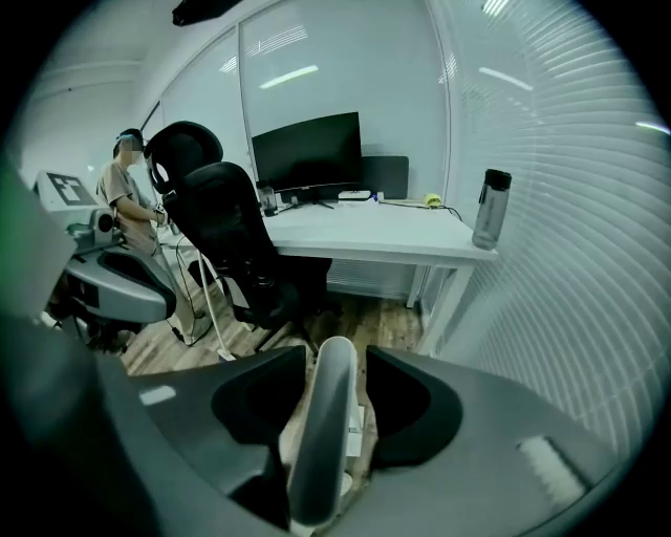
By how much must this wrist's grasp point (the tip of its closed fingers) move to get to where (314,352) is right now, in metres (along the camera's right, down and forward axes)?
(-0.118, 0.449, 0.790)

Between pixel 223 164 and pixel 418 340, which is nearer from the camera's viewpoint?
pixel 223 164

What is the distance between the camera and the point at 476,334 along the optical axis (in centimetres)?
43.8

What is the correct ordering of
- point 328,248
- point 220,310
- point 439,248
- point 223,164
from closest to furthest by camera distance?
point 223,164, point 439,248, point 328,248, point 220,310

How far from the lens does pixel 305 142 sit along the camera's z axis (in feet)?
2.245

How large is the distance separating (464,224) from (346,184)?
58.2 centimetres

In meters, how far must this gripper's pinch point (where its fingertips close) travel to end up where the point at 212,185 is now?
0.442

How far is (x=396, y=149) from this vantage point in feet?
2.350

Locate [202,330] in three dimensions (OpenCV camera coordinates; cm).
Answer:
(-113.7, 52.5, 109.3)

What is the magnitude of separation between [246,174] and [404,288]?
1.241 meters

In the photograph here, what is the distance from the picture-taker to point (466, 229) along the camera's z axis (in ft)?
1.488

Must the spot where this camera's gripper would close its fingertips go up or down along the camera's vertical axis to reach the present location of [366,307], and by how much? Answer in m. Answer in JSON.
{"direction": "down", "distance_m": 0.245}

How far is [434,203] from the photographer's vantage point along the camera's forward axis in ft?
2.224

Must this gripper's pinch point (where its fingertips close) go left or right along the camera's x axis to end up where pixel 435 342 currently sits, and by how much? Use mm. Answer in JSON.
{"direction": "right", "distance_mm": 454}

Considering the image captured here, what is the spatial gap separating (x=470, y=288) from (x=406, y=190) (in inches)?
23.49

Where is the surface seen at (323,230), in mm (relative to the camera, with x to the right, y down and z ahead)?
(-38, -134, 524)

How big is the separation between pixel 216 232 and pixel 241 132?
3.117ft

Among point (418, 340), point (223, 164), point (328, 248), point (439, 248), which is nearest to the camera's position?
point (223, 164)

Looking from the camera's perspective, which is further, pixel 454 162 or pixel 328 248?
pixel 454 162

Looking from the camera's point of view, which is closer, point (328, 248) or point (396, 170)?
point (328, 248)

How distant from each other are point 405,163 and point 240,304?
1.067m

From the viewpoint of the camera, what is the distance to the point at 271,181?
2.402ft

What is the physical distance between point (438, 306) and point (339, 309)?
774mm

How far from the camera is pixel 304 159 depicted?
0.736 metres

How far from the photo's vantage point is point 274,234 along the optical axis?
544 mm

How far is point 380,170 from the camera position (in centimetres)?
76.1

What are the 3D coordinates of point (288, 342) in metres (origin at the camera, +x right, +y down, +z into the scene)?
(-0.310, 0.489, 1.000)
